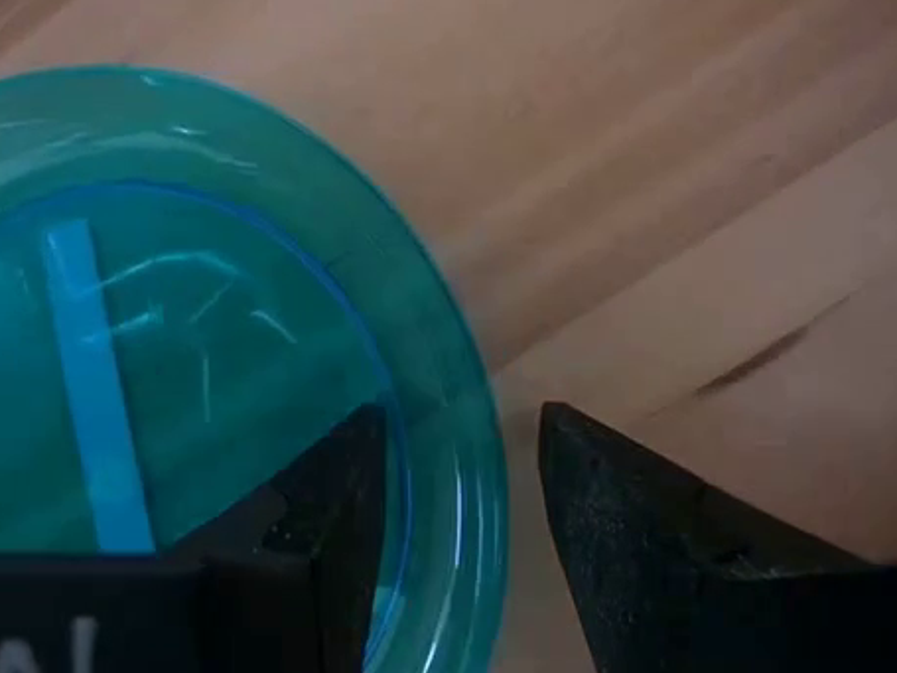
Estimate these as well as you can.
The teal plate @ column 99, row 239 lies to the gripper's left.
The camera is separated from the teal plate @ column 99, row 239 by 12.2 cm.
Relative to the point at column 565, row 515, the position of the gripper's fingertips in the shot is higher.
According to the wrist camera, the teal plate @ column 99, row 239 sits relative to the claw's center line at 2.9 cm up.
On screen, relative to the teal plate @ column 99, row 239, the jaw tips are lower.
